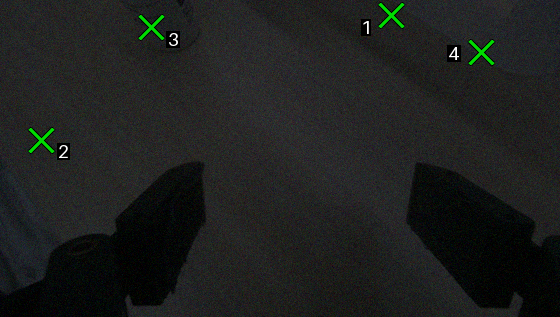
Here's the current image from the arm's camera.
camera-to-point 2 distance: 153 mm
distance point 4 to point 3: 175 mm
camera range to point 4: 154 mm
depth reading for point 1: 164 mm
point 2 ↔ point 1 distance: 206 mm
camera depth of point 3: 144 mm
